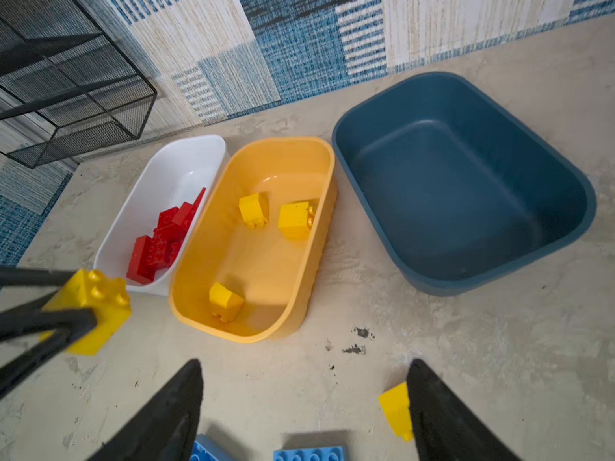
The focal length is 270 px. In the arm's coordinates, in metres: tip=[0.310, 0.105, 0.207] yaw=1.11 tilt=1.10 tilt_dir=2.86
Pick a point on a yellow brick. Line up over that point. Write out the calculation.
Yellow brick: at (111, 313)
Where the gripper would land: (374, 405)
Error right in the picture ≈ -0.139 m
Error up in the picture ≈ 0.045 m
Picture right, in the arm's axes = (cos(yaw), sin(yaw)) = (cos(1.11), sin(1.11)) = (0.445, 0.896)
Picture up, in the arm's axes = (-sin(yaw), cos(yaw)) = (-0.896, 0.445)
Move = error right * picture right + error up * picture up = -0.139 * (0.445, 0.896) + 0.045 * (-0.896, 0.445) = (-0.102, -0.105) m
New position = tip + move = (0.310, 0.105) + (-0.102, -0.105) = (0.208, 0.000) m
Length of the move = sqrt((-0.102)^2 + (-0.105)^2) = 0.146 m
Lined up before moving (within 0.02 m)? 0.146 >= 0.02, so no
